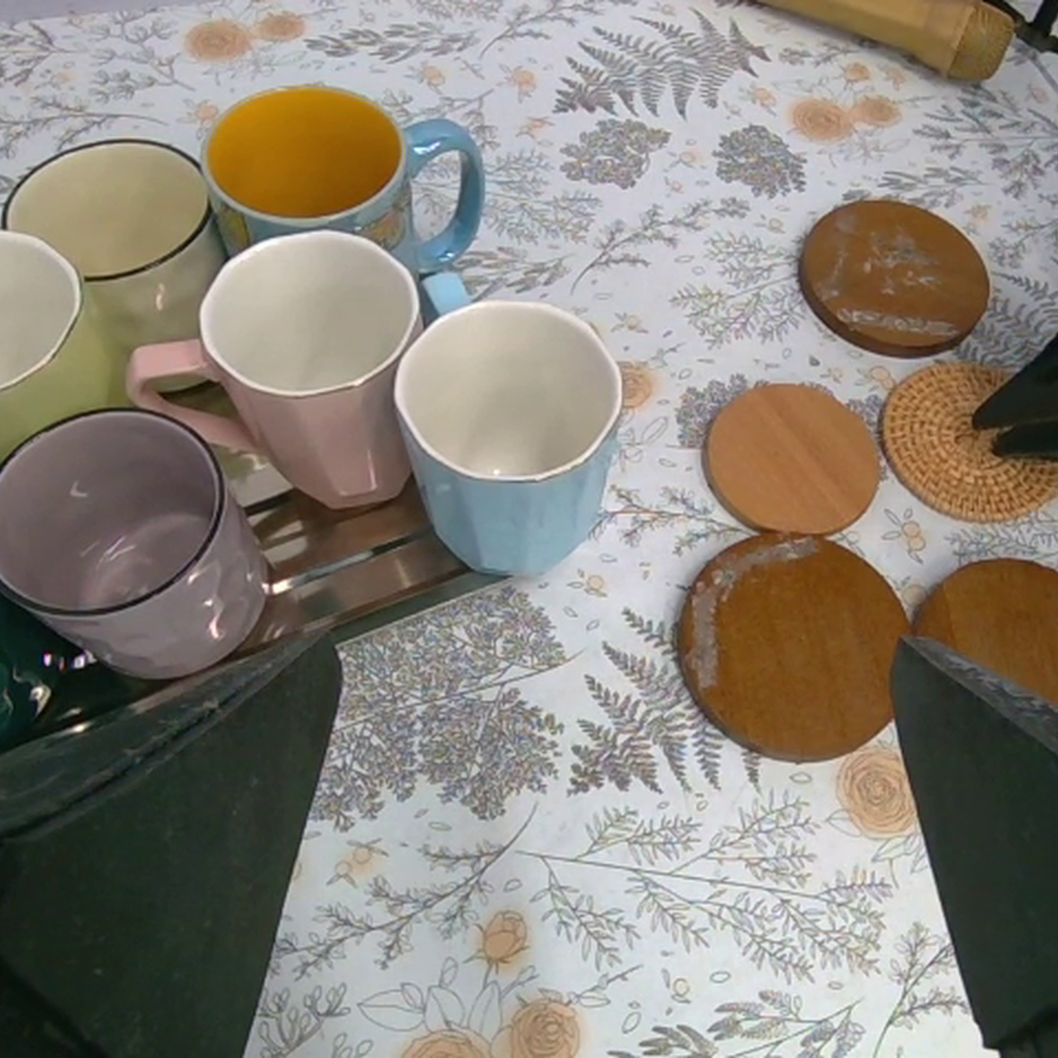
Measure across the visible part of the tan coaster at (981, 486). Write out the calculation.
True size ≈ 9.4 cm
Edge pixels: (922, 372), (1007, 518)
Apparent size = √((1007 - 922)² + (518 - 372)²) = 169 px
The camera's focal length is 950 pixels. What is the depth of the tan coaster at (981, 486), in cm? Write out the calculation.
Depth = focal length · true size / apparent size = 950 · 9.4 / 169 = 52.8 cm
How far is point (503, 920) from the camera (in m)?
0.382
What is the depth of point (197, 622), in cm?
37.4
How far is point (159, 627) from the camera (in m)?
0.359
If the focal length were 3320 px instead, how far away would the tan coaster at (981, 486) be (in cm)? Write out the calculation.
Depth = focal length · true size / apparent size = 3320 · 9.4 / 169 = 184.7 cm
